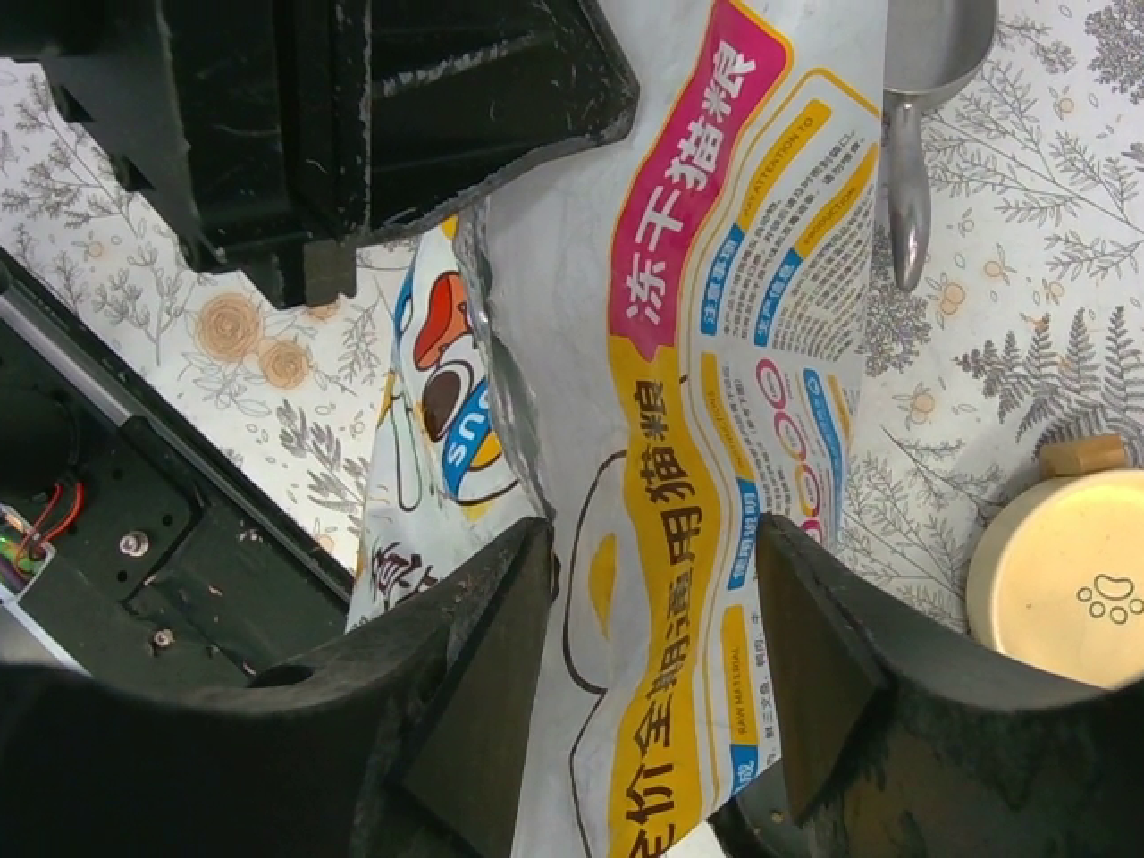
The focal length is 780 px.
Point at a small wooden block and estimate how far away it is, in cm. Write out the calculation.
Location: (1082, 456)
Endpoints: (1040, 464), (1123, 450)
Apparent size = √((1123 - 1040)² + (464 - 450)²) = 84 px
Physical size ≈ 4.0 cm
Distance from the camera = focal length · physical size / apparent size = 780 · 4.0 / 84 = 37.1 cm
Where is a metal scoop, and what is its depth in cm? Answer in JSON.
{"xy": [941, 49], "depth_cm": 40.9}
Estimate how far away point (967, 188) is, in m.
0.409
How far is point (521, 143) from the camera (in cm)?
14.4
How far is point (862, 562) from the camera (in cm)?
40.2
